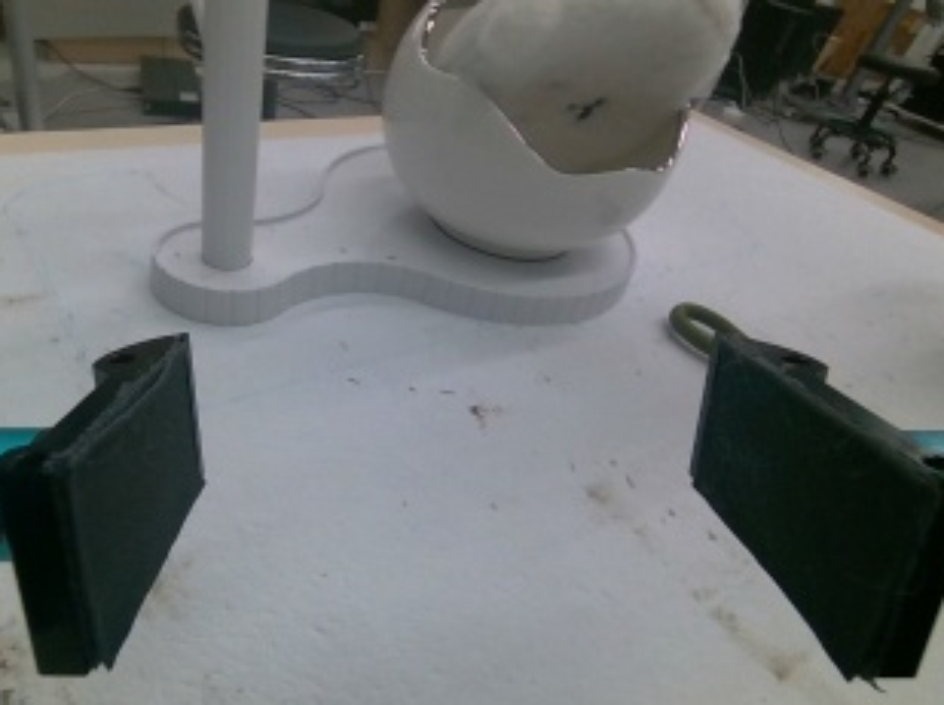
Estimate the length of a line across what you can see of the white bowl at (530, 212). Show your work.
Physical span ≈ 12.5 cm
Edges: (385, 90), (646, 209)
Apparent span = √((646 − 385)² + (209 − 90)²) = 287 px
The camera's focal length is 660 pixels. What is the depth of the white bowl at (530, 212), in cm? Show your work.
Depth = focal length × physical span ÷ apparent span = 660 × 12.5 ÷ 287 = 28.7 cm
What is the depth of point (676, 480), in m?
0.235
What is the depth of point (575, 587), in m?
0.191
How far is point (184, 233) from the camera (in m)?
0.279
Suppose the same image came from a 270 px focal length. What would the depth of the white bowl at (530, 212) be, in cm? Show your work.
Depth = focal length × physical span ÷ apparent span = 270 × 12.5 ÷ 287 = 11.8 cm
